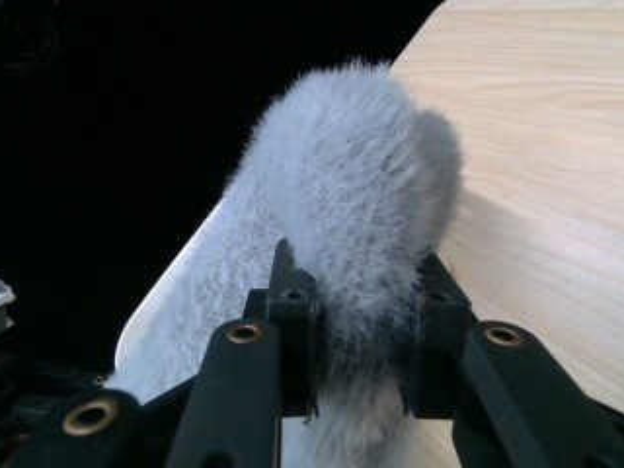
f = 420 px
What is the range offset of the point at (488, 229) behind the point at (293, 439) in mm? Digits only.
228
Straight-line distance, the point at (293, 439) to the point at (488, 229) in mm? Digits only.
273
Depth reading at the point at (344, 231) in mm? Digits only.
91
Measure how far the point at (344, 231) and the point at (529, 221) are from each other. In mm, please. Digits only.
266
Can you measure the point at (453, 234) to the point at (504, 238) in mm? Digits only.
41
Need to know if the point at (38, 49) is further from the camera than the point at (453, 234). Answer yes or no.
yes
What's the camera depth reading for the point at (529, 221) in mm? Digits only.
310
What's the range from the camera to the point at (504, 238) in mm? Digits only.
316
